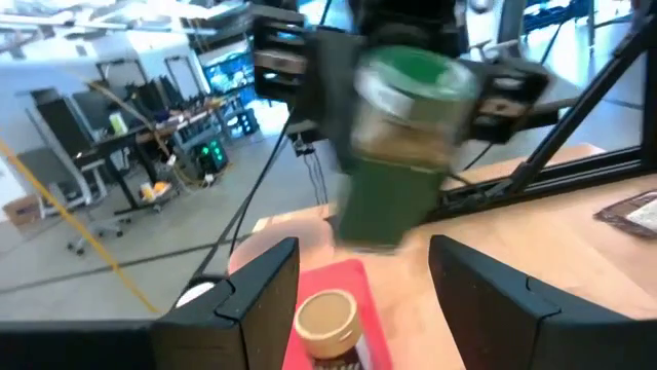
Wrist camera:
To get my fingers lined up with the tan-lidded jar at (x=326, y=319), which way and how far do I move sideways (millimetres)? 14 left
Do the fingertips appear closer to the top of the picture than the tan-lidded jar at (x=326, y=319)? yes
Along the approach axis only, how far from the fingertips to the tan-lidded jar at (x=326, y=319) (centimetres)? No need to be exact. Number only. 14
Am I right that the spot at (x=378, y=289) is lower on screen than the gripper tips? yes
